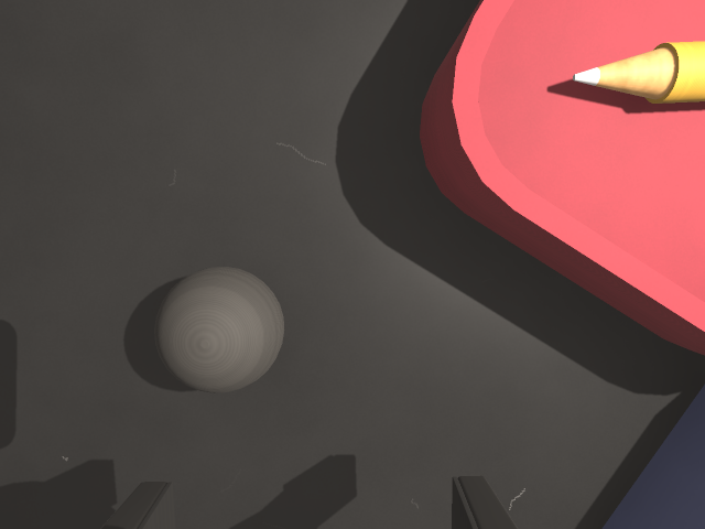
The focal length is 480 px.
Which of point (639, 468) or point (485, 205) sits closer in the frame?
point (485, 205)

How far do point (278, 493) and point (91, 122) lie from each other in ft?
0.489

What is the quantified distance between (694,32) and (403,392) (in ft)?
0.535

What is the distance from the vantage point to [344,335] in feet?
0.581

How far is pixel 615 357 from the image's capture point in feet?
0.595

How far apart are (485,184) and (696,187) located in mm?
101

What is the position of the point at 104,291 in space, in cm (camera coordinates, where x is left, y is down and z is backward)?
(8.9, 1.0, -17.3)

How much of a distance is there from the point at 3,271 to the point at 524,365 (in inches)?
7.51

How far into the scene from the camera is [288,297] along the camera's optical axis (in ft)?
0.575

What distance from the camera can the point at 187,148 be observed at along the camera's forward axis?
169 millimetres

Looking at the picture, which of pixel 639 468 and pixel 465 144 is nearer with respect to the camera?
pixel 465 144

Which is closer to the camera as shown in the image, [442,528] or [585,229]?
[585,229]

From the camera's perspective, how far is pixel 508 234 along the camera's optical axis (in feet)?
0.536

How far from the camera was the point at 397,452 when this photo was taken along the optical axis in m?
0.182

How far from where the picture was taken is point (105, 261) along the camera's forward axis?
0.172m

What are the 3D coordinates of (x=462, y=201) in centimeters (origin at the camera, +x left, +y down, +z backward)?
(-3.6, -2.1, -16.1)

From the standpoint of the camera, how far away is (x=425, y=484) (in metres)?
0.183
